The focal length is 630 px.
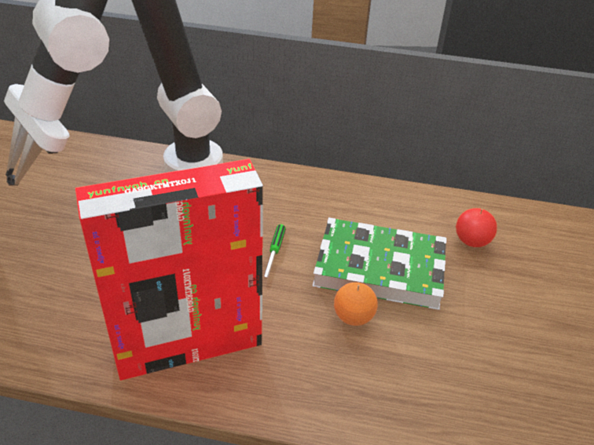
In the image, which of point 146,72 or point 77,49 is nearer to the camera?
point 77,49

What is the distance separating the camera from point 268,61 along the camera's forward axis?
1.317 m

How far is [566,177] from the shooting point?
135.8 centimetres

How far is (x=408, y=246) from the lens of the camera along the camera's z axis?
3.385 feet

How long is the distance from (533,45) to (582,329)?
1.264 metres

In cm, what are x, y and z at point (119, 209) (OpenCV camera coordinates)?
(-18.9, -1.3, 67.2)

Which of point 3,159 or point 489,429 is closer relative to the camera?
point 489,429

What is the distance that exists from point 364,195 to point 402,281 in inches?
9.91

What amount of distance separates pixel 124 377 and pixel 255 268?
0.791 ft

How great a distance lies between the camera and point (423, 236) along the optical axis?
1052mm

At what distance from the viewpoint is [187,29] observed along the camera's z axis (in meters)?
1.306

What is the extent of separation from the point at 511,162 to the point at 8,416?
5.044 feet

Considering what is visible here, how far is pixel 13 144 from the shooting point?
3.309ft

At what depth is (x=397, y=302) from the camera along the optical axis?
3.213 ft

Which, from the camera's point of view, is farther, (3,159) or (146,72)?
(146,72)

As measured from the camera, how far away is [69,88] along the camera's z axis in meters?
0.946

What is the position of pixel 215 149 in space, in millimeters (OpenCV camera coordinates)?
(-156, -140, 1207)
